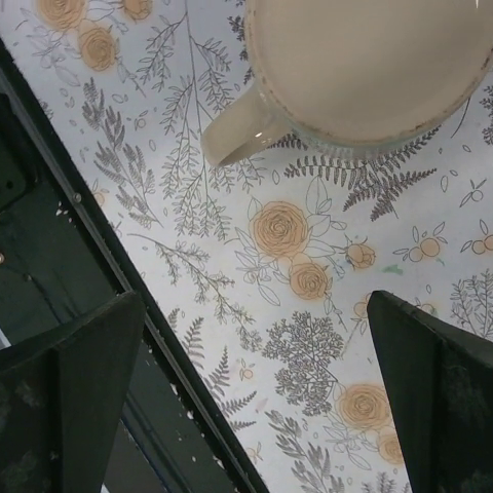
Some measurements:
Which side edge of the image is the cream mug at <359, 76> not nearer to than the handle at <245, 128>, left or right?

Left.

Asked which side of the handle at <245, 128> the cream mug at <359, 76> is on, which answer would be a lie, right or left?

Left.

In a depth visualization where nearer surfaces are drawn brighter, which would appear darker, the handle at <245, 128> or the cream mug at <359, 76>?

The handle.

